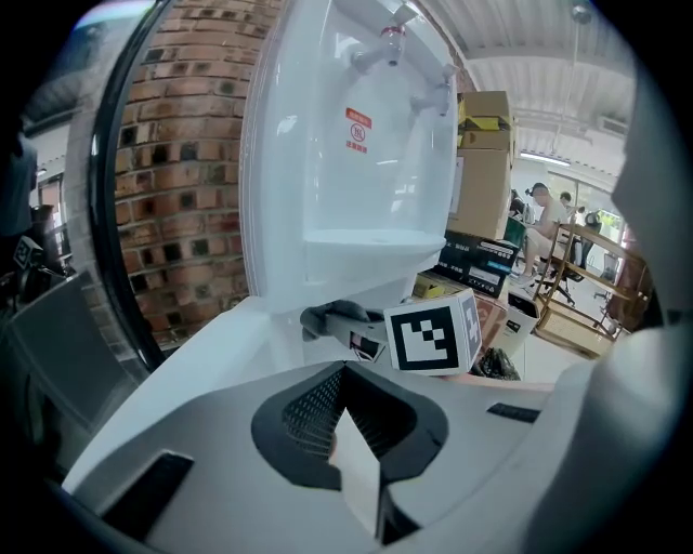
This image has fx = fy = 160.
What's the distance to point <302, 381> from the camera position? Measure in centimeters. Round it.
7 centimeters

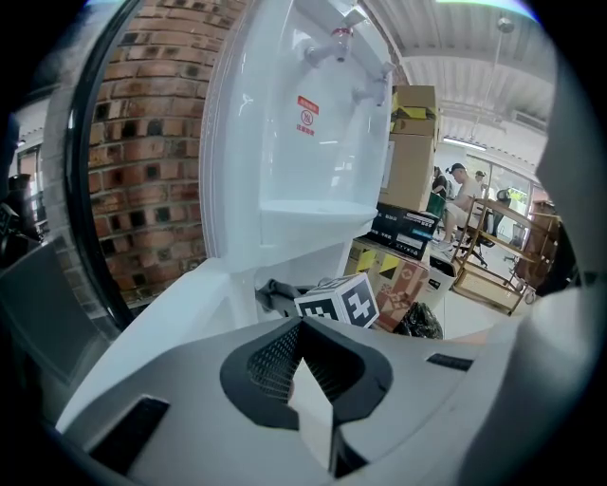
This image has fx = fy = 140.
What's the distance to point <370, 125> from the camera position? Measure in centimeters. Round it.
22 centimeters

